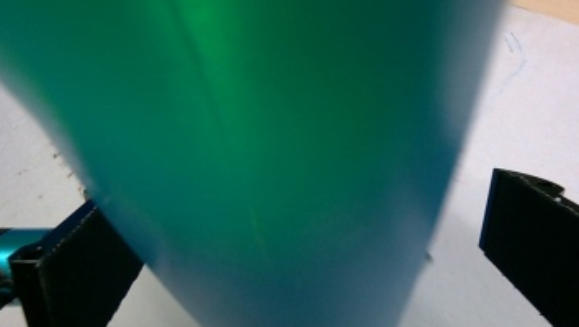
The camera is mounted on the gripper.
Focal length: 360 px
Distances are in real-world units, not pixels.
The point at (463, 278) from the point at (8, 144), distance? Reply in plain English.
distance from the point at (463, 278) to the point at (8, 144) is roughly 264 millimeters

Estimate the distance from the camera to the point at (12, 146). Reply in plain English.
The z-distance from the camera to the point at (12, 146) is 215 millimeters.

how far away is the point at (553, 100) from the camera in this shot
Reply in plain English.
From the lens, the point at (553, 100) is about 193 millimeters away.

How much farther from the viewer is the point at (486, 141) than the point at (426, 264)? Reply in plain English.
The point at (486, 141) sits deeper in the scene than the point at (426, 264), by 38 millimeters.

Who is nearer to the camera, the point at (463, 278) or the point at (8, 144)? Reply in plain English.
When the point at (463, 278) and the point at (8, 144) are compared by distance to the camera, the closer is the point at (463, 278).

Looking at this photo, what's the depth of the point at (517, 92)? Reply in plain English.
The camera sees the point at (517, 92) at a depth of 199 millimeters.

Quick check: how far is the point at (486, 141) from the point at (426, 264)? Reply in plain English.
A straight line from the point at (486, 141) to the point at (426, 264) would be 78 millimeters long.

